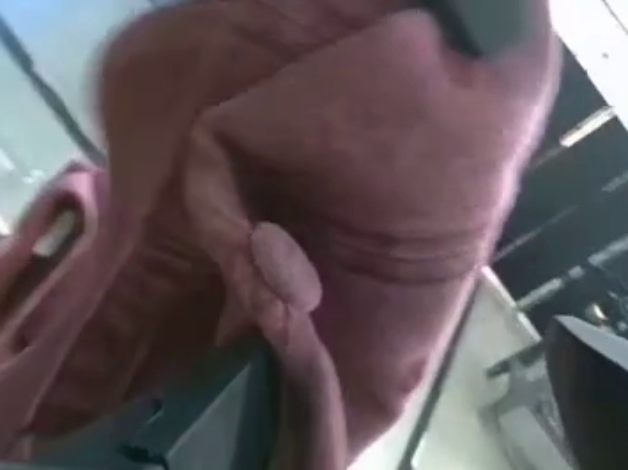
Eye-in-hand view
From the lens, point x=128, y=347 is about 12.1 cm away.
The estimated depth of point x=356, y=152 from the camera is 9.7 cm.
Seen from the camera, point x=473, y=458 lies at a depth of 292.1 cm.
The depth of point x=607, y=205 is 327.7 cm.
The camera's distance to point x=352, y=53 comes out to 9.5 cm.
Looking through the camera, point x=386, y=409 is about 11.8 cm away.
